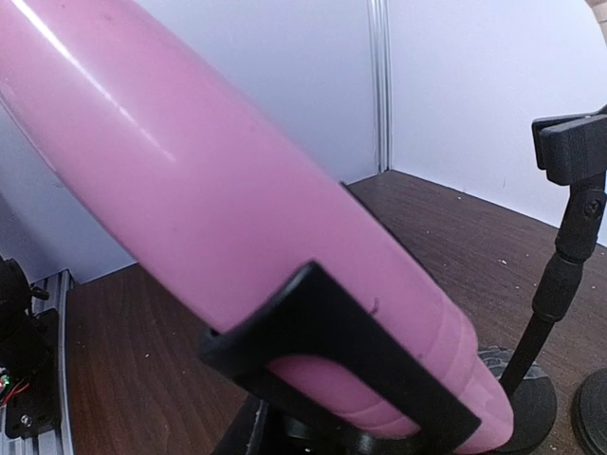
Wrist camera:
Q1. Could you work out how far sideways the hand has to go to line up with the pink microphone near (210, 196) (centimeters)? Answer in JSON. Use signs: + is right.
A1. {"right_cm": -1.4}

